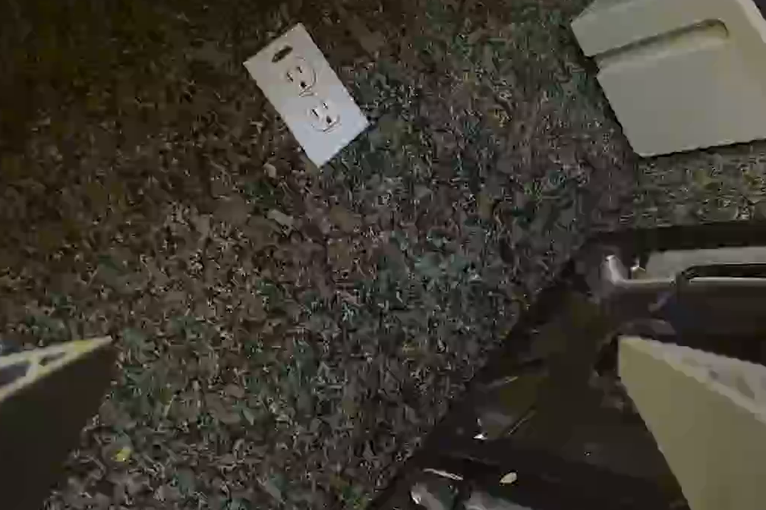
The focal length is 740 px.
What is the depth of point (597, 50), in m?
0.800
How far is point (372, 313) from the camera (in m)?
0.654
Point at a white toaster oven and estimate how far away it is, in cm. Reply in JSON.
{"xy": [718, 35], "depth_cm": 68.5}
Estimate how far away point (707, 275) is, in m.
0.579
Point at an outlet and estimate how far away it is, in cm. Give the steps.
Position in the image: (300, 82)
Edges: (271, 42), (344, 146)
Size in pixels = √((344 − 271)² + (146 − 42)²) = 127 px
True size ≈ 11.1 cm
Distance = focal length × true size ÷ size in pixels = 740 × 11.1 ÷ 127 = 64.7 cm
